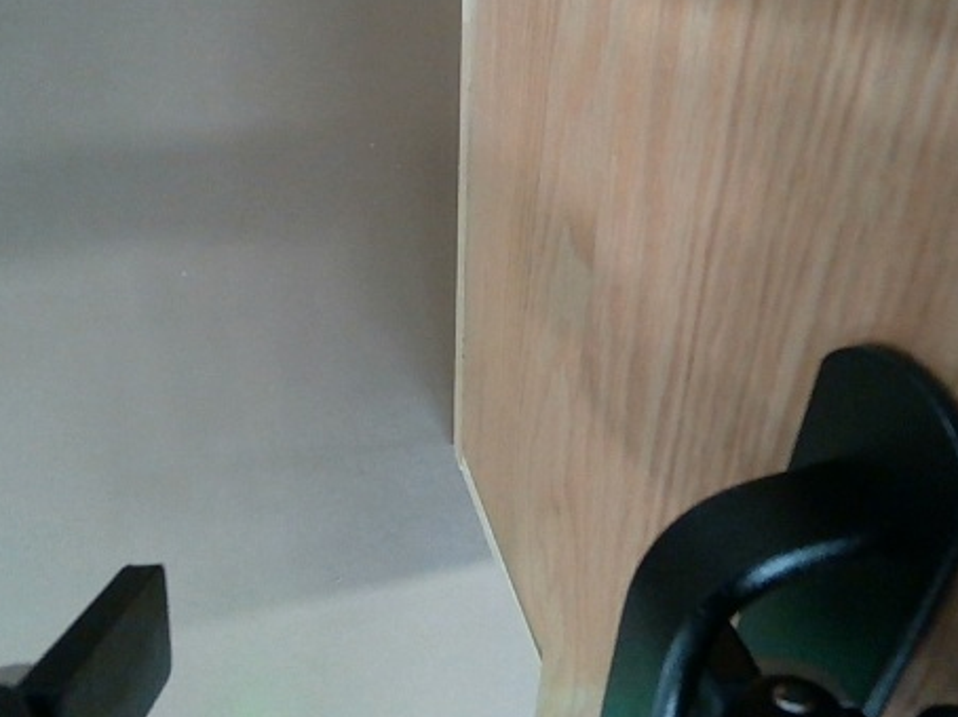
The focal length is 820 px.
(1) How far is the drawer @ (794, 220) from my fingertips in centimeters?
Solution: 9.6 centimetres
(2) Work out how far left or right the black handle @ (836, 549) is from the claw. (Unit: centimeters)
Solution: 6.7 centimetres right
